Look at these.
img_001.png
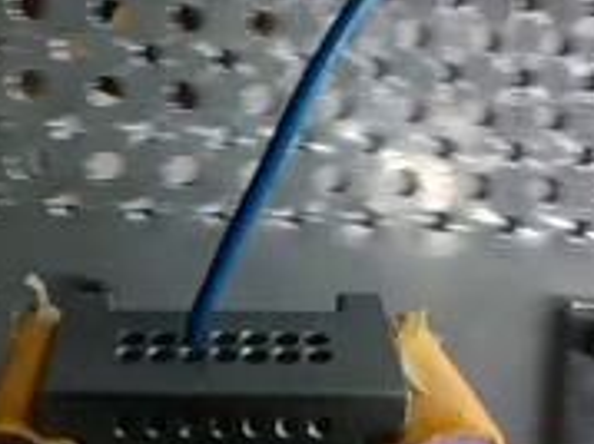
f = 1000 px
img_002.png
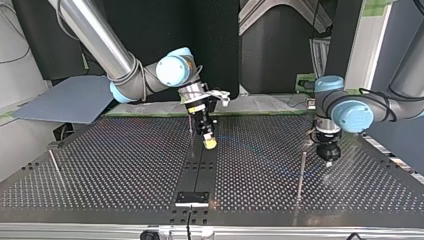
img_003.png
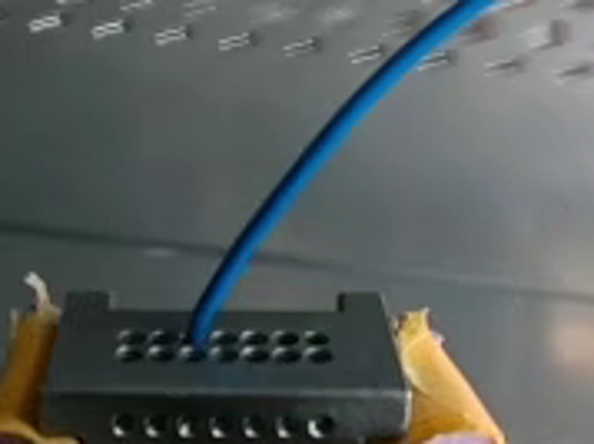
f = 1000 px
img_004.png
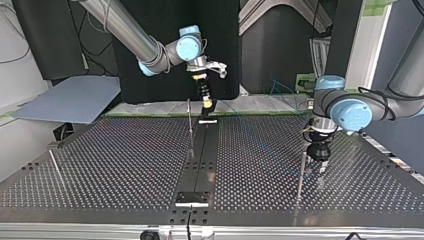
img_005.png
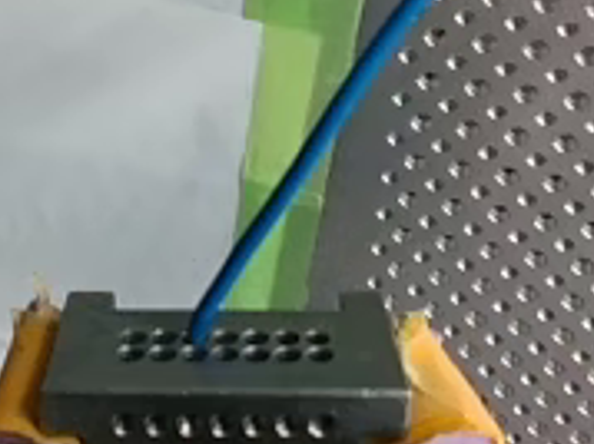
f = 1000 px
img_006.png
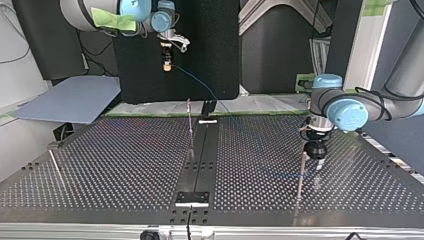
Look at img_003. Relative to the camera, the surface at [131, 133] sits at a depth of 314 millimetres.
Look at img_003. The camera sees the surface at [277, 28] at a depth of 305 millimetres.
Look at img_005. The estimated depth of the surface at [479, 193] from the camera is 457 millimetres.
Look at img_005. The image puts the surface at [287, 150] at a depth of 465 millimetres.
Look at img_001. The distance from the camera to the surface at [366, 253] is 272 millimetres.
